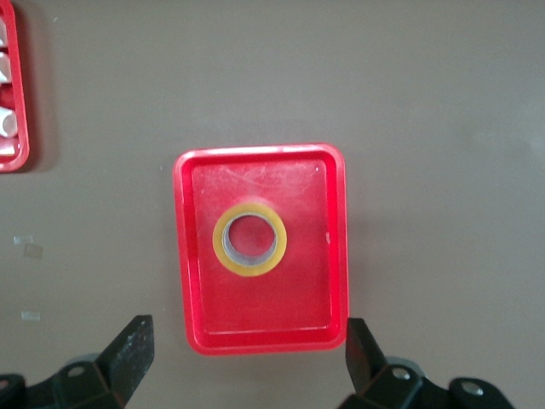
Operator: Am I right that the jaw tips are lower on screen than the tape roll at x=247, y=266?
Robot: Yes.
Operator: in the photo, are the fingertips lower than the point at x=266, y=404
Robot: No.
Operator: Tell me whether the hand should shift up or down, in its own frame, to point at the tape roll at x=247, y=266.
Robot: Down.
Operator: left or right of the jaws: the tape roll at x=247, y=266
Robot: Left.
